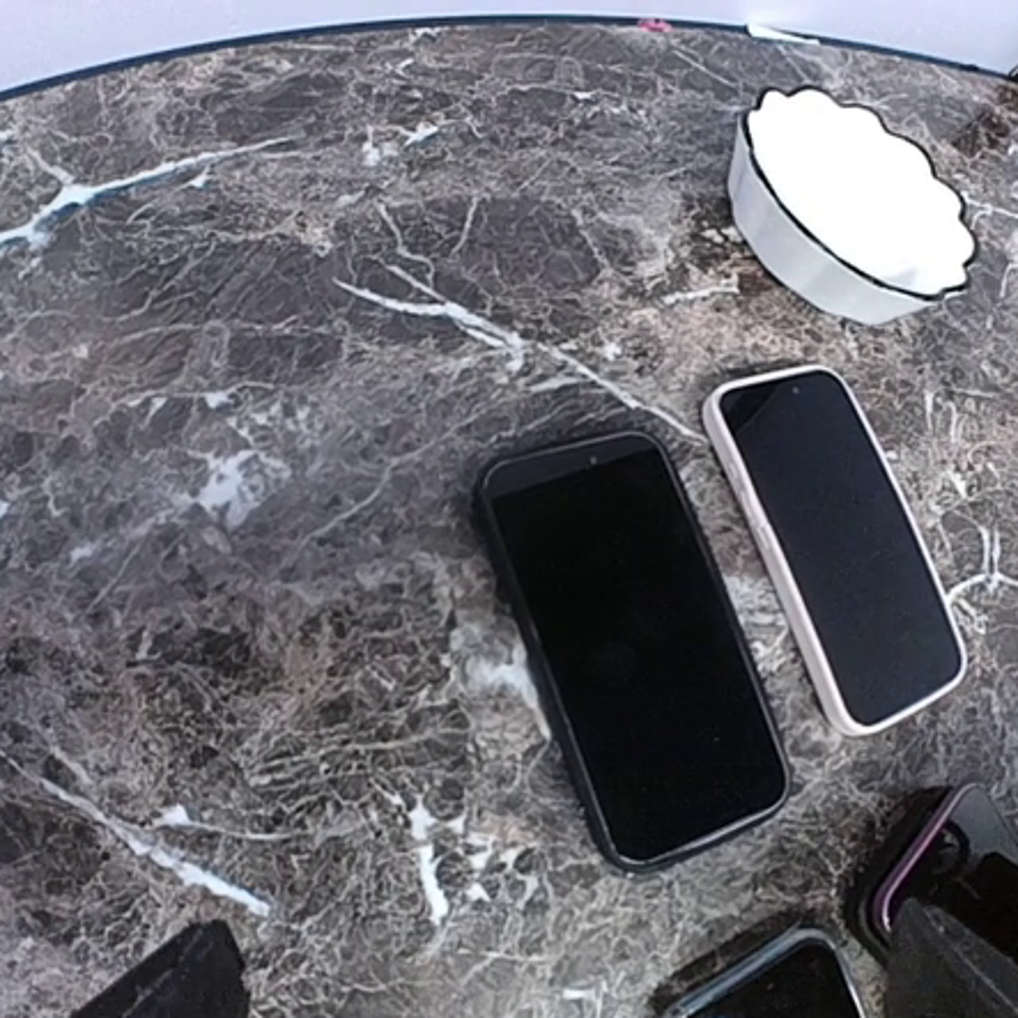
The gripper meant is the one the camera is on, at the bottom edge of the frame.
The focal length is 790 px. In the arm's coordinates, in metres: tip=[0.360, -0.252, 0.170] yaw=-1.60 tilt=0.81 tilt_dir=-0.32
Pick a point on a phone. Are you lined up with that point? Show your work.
Phone: at (656, 711)
Where the gripper would land if lowered straight down: (423, 890)
Error right in the image ≈ 0.075 m
Error up in the image ≈ 0.059 m
Image right, in the arm's axes = (cos(yaw), sin(yaw)) = (cos(-1.60), sin(-1.60)) = (-0.029, -1.000)
Image up, in the arm's axes = (-sin(yaw), cos(yaw)) = (1.000, -0.029)
Move = error right * image right + error up * image up = 0.075 * (-0.029, -1.000) + 0.059 * (1.000, -0.029) = (0.057, -0.077) m
New position = tip + move = (0.360, -0.252) + (0.057, -0.077) = (0.417, -0.329) m
Length of the move = sqrt(0.057^2 + (-0.077)^2) = 0.096 m
Lined up (within 0.02 m)? 0.096 >= 0.02, so no
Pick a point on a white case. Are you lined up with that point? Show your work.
White case: at (789, 596)
Where the gripper would land if lowered straight down: (423, 890)
Error right in the image ≈ 0.133 m
Error up in the image ≈ 0.104 m
Image right, in the arm's axes = (cos(yaw), sin(yaw)) = (cos(-1.60), sin(-1.60)) = (-0.029, -1.000)
Image up, in the arm's axes = (-sin(yaw), cos(yaw)) = (1.000, -0.029)
Move = error right * image right + error up * image up = 0.133 * (-0.029, -1.000) + 0.104 * (1.000, -0.029) = (0.100, -0.136) m
New position = tip + move = (0.360, -0.252) + (0.100, -0.136) = (0.460, -0.388) m
Length of the move = sqrt(0.100^2 + (-0.136)^2) = 0.169 m
Lined up (within 0.02 m)? 0.169 >= 0.02, so no
